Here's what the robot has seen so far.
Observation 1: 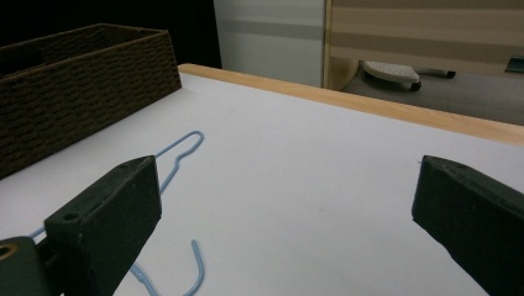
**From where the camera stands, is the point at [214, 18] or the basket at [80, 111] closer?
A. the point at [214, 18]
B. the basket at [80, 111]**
B

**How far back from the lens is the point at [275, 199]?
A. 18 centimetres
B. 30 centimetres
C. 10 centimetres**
B

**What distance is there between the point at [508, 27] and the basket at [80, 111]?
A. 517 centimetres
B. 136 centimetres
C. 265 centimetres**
B

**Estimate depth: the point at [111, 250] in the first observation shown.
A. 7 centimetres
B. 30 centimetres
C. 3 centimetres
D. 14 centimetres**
A

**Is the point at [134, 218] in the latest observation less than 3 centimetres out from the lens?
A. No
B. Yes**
A

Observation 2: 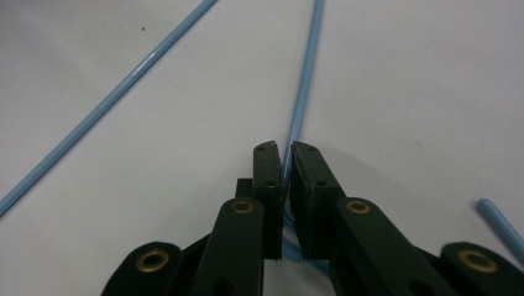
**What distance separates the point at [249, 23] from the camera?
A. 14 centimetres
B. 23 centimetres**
A

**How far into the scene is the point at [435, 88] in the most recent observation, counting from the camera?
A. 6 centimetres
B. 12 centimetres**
B

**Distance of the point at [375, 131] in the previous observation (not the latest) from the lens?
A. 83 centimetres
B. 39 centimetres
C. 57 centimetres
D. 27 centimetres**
B

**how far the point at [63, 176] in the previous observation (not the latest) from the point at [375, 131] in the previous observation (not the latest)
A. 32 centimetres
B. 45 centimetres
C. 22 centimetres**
B

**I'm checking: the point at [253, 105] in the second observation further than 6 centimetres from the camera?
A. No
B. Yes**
B

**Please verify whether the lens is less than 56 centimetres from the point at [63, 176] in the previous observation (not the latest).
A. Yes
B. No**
A

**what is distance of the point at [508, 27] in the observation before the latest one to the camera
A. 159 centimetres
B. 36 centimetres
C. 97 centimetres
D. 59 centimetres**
C

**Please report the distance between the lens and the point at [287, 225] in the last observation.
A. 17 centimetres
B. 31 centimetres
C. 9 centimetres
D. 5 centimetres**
C

